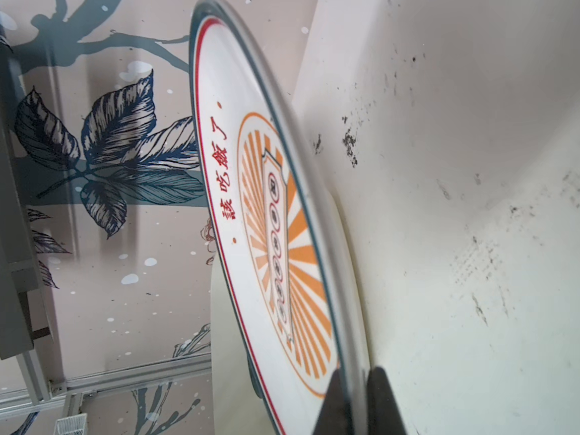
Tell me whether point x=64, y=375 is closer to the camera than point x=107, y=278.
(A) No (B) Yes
A
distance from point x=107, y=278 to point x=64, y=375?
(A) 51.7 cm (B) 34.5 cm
B
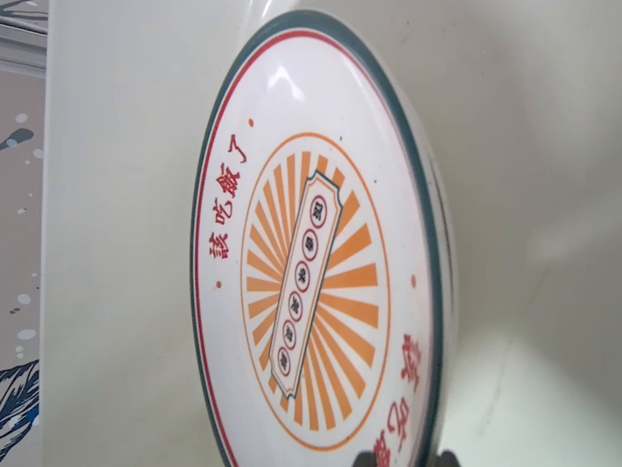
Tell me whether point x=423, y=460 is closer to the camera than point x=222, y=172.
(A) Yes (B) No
A
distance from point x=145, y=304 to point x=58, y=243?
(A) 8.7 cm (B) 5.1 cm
B
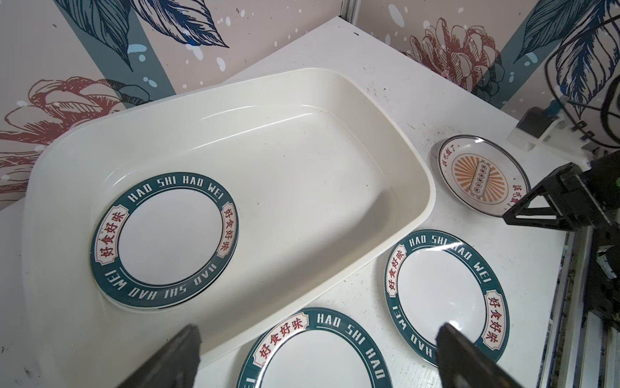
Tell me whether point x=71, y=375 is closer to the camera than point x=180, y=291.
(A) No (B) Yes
B
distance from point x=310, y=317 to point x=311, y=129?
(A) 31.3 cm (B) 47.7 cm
A
